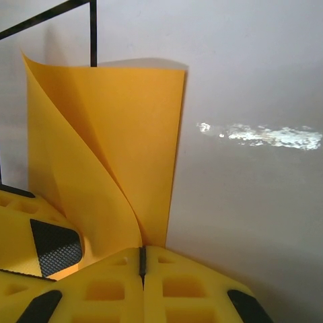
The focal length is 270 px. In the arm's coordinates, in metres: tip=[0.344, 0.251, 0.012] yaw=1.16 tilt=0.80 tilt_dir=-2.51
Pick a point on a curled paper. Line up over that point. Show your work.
Curled paper: at (124, 134)
Going straight down, the gripper lands at: (148, 259)
Gap right in the picture ~ -0.007 m
Gap up in the picture ~ 0.045 m
Picture right, in the arm's axes = (cos(yaw), sin(yaw)) = (cos(1.16), sin(1.16)) = (0.399, 0.917)
Picture up, in the arm's axes = (-sin(yaw), cos(yaw)) = (-0.917, 0.399)
Move = gap right * picture right + gap up * picture up = -0.007 * (0.399, 0.917) + 0.045 * (-0.917, 0.399) = (-0.044, 0.012) m
Goal = tip + move = (0.344, 0.251) + (-0.044, 0.012) = (0.300, 0.263) m
Distance to move = sqrt((-0.044)**2 + 0.012**2) = 0.046 m
Already lined up (within 0.02 m)? 0.046 >= 0.02, so no
